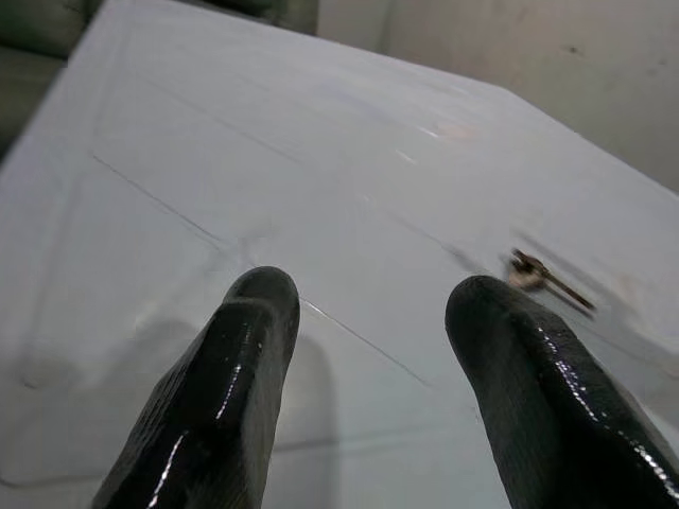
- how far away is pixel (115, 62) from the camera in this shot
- 341 millimetres
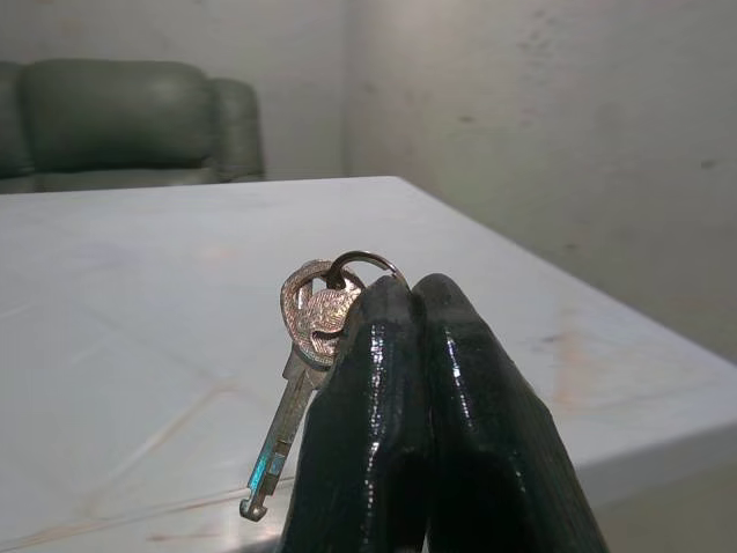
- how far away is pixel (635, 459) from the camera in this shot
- 265 millimetres
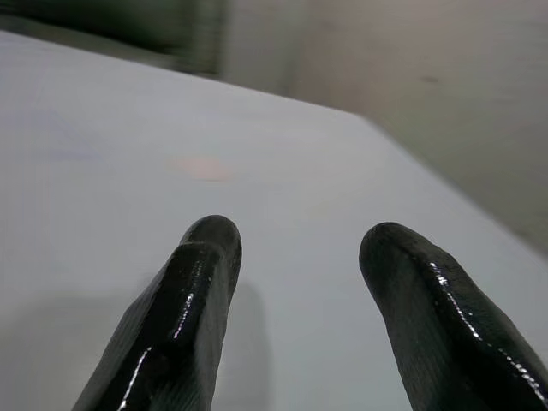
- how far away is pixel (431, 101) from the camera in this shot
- 833 millimetres
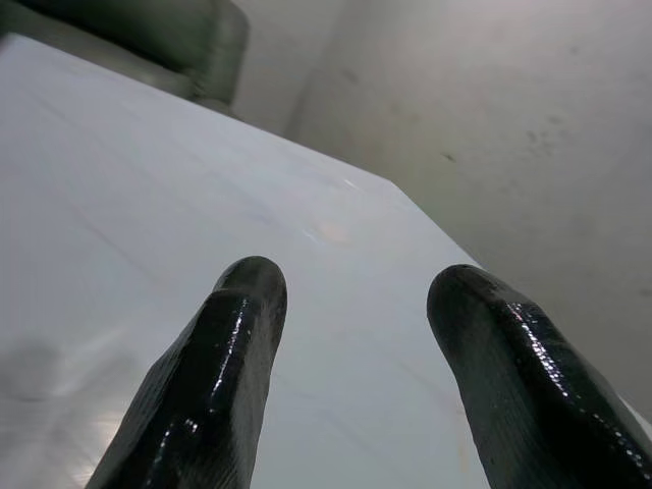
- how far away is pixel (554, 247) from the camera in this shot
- 861 millimetres
